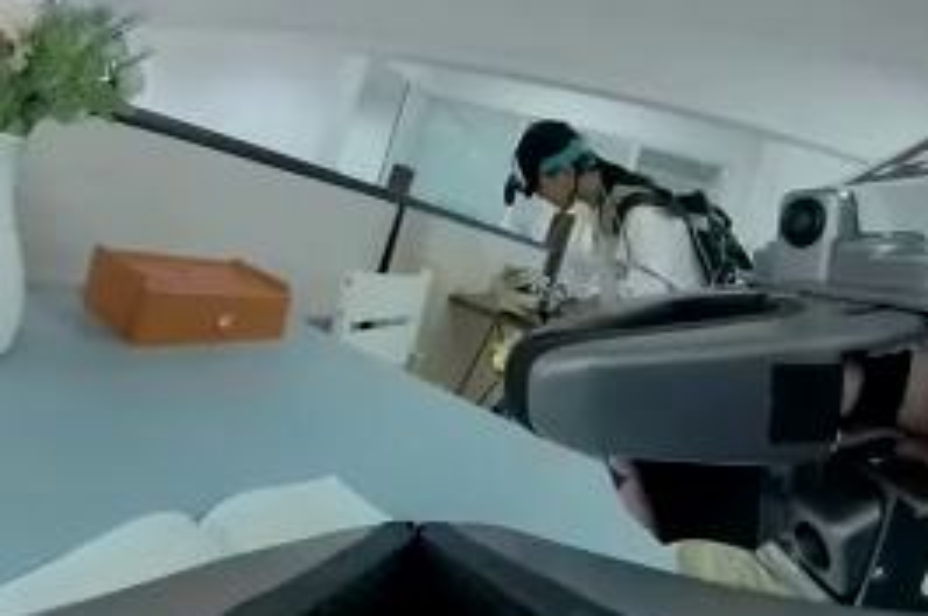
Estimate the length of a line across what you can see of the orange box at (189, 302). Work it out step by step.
True size ≈ 26.7 cm
Endpoints: (85, 291), (287, 313)
Apparent size = √((287 - 85)² + (313 - 291)²) = 203 px
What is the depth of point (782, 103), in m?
2.767
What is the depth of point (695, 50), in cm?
300.6
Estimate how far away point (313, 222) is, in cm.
110.4
